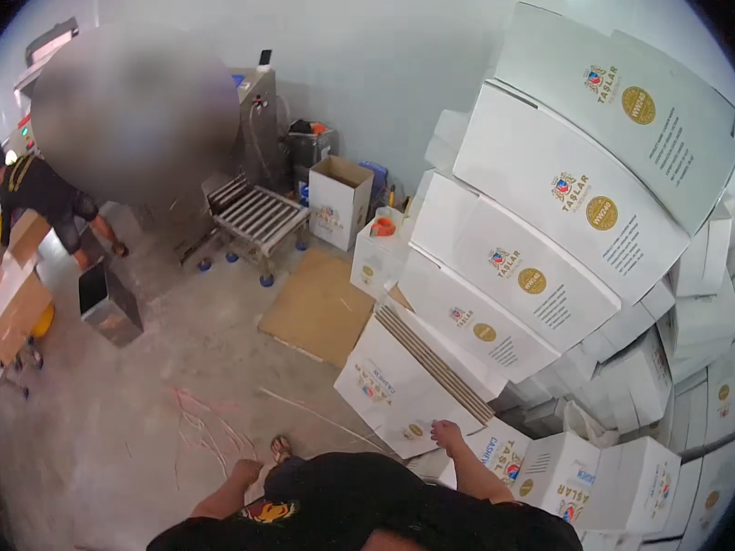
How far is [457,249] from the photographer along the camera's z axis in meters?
0.739

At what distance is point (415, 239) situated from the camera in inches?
31.68

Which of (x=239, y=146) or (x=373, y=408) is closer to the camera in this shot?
(x=373, y=408)

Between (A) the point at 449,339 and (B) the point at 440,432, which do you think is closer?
(B) the point at 440,432

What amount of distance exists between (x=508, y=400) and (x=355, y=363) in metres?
0.829

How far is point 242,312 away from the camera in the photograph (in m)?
1.649

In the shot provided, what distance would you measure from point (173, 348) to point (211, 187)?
110.8 cm

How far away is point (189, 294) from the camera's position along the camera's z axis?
1648 mm

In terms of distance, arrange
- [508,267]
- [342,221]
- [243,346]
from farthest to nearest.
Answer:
1. [342,221]
2. [243,346]
3. [508,267]

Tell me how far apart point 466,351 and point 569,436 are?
0.615m

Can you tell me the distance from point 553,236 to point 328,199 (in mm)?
1466

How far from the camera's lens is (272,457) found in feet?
3.717

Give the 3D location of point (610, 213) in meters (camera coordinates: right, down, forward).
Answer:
(0.527, -0.138, 0.428)

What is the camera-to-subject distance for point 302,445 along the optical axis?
1.185 m

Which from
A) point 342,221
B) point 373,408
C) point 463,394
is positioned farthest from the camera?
point 342,221

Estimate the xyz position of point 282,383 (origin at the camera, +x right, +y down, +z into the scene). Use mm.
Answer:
(-471, 605, 1452)

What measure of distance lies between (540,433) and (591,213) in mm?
1185

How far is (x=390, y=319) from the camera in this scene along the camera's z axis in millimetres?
1039

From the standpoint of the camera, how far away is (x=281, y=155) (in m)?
1.946

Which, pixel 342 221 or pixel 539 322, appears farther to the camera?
pixel 342 221

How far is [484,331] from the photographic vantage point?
81.3 cm

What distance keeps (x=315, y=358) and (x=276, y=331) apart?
30.4 cm

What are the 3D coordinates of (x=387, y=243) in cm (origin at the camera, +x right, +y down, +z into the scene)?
(10.8, -17.2, 152.8)
